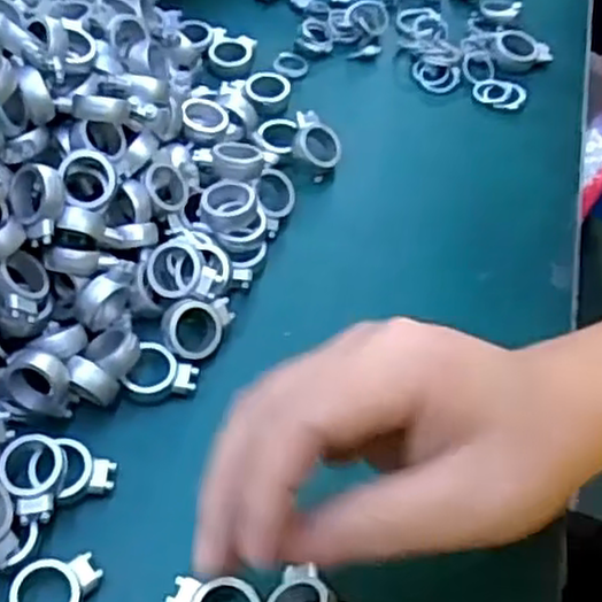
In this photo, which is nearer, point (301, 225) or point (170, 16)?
point (301, 225)

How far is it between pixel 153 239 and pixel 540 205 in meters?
0.198

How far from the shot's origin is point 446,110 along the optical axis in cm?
48.1

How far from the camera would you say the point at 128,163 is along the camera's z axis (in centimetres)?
37.2

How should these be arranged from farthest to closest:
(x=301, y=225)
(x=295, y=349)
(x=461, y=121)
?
(x=461, y=121)
(x=301, y=225)
(x=295, y=349)

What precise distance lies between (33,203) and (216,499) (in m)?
0.176

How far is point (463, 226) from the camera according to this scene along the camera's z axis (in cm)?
43.2

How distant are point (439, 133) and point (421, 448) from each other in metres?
0.263

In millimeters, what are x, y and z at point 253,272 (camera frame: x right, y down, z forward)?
(-23, -14, 395)

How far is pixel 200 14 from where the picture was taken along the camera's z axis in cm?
49.8

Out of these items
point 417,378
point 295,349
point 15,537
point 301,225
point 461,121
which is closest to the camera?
point 417,378

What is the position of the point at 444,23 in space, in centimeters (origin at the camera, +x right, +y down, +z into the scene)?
(8.4, -16.7, 51.4)

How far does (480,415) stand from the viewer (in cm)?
24.4

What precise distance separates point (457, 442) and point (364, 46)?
32.4cm

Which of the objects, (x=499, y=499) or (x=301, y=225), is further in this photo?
(x=301, y=225)

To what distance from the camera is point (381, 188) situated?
44.4cm

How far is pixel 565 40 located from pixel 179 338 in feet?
1.008

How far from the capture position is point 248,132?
0.433 m

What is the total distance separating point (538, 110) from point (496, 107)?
0.022 meters

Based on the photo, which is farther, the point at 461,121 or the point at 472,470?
the point at 461,121

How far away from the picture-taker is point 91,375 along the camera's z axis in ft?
1.102

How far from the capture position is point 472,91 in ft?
1.602

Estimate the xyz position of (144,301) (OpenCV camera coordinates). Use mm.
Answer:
(-70, 0, 366)
